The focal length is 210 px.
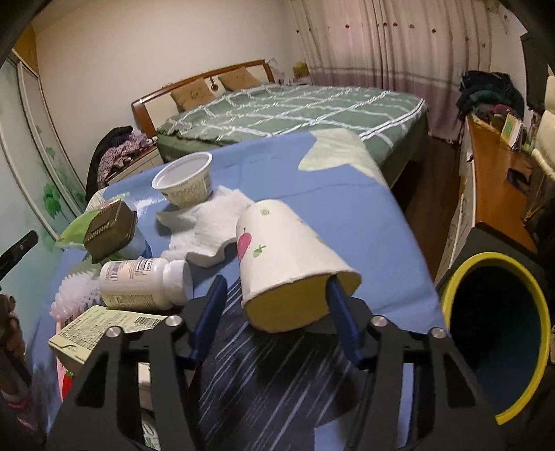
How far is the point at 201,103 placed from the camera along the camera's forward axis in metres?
1.926

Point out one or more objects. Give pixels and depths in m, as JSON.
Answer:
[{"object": "blue cloth-covered table", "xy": [347, 194], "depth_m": 0.238}]

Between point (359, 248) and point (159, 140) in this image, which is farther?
point (159, 140)

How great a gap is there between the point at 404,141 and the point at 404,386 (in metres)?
1.241

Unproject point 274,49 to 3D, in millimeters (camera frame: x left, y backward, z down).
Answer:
(8, -2370, -2659)

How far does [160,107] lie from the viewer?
5.858 feet

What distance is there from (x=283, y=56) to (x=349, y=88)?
1582mm

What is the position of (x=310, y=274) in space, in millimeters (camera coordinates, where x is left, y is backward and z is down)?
(-18, -105, 24)

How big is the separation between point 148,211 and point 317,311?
0.304 m

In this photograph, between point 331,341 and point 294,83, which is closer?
point 331,341

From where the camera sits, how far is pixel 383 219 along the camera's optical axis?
202mm

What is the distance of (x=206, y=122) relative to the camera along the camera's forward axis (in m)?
1.531

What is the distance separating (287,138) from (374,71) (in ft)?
9.237

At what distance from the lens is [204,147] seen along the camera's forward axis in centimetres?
116.7

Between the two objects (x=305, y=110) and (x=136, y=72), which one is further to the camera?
(x=136, y=72)

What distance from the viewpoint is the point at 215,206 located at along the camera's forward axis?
24.3 cm

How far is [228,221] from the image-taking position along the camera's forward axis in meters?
0.220

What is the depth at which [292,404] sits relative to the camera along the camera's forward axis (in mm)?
102
